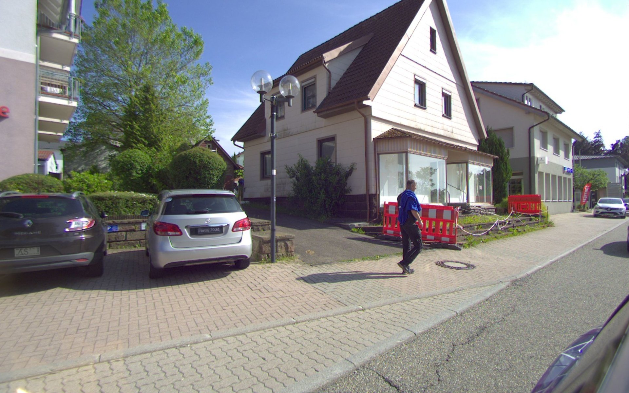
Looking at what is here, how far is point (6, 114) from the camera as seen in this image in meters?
9.75

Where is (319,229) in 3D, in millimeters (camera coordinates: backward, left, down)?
(-10597, -309, 1148)

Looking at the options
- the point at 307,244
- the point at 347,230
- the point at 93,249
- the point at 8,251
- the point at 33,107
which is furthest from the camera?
the point at 33,107

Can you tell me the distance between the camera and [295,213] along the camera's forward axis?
13360mm

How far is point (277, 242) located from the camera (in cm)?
708

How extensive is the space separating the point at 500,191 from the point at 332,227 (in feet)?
44.4

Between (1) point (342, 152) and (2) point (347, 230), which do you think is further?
(1) point (342, 152)

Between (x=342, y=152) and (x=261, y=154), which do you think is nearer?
(x=342, y=152)

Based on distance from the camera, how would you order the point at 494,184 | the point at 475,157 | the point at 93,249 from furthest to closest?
the point at 494,184 > the point at 475,157 > the point at 93,249

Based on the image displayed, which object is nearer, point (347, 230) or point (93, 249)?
point (93, 249)

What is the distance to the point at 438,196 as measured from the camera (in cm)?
1536

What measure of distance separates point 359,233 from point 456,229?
116 inches

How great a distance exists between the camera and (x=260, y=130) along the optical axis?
1661cm

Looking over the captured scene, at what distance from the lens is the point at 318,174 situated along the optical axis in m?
12.4

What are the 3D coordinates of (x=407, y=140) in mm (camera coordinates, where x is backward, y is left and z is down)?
(-11480, -3415, -1777)

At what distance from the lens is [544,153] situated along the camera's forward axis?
22798mm

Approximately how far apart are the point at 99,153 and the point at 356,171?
2788cm

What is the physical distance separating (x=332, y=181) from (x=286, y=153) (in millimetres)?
4234

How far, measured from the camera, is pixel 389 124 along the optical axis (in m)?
12.5

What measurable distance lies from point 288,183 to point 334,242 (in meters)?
6.94

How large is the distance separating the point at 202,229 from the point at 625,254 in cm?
1024

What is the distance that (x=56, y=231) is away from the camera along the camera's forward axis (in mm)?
4828

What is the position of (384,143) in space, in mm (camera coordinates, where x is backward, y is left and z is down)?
(-11805, -2698, -1704)
